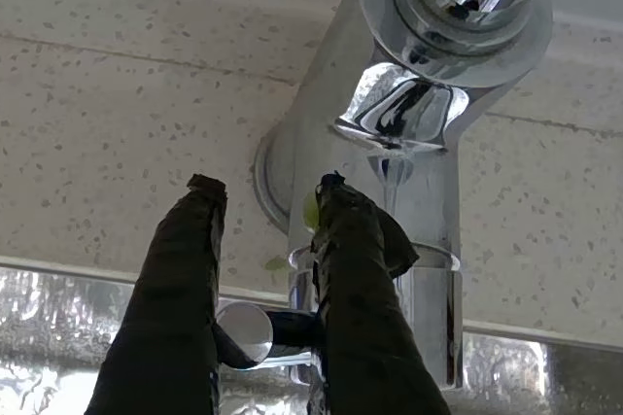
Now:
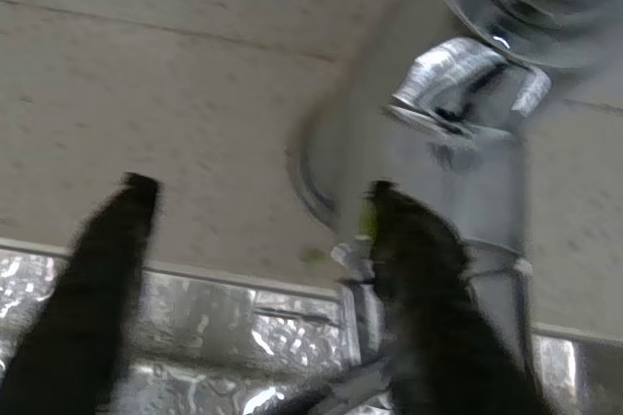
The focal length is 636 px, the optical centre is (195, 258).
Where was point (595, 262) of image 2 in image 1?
[540, 265]
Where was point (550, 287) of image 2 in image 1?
[499, 288]
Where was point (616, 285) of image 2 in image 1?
[560, 286]
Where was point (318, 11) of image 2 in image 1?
[275, 38]
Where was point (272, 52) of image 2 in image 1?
[235, 77]
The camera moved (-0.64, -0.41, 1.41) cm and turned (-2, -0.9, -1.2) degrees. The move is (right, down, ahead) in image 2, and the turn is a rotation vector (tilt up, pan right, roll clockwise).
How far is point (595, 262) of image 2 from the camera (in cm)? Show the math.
Match in image 1: (540, 265)
Lens distortion: small
With the camera's turn undone = (540, 265) rotated by (2, 0.9, 1.2) degrees = (553, 250)
Shift in x = 553 - 595 = -42 px
Pixels from centre = 553 - 195 = 358 px
Depth = (focal length × move right - pixels from centre × move ahead) / shift = (636 × (-0.64) - 358 × 1.41) / (-42) = (-407.04 - 504.78) / (-42) = -911.82 / (-42) = 21.7 cm
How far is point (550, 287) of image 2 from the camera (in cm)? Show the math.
Match in image 1: (499, 288)
Lens distortion: small
With the camera's turn undone = (499, 288) rotated by (2, 0.9, 1.2) degrees = (511, 272)
Shift in x = 511 - 550 = -39 px
Pixels from centre = 511 - 195 = 316 px
Depth = (focal length × move right - pixels from centre × move ahead) / shift = (636 × (-0.64) - 316 × 1.41) / (-39) = (-407.04 - 445.56) / (-39) = -852.6 / (-39) = 21.9 cm
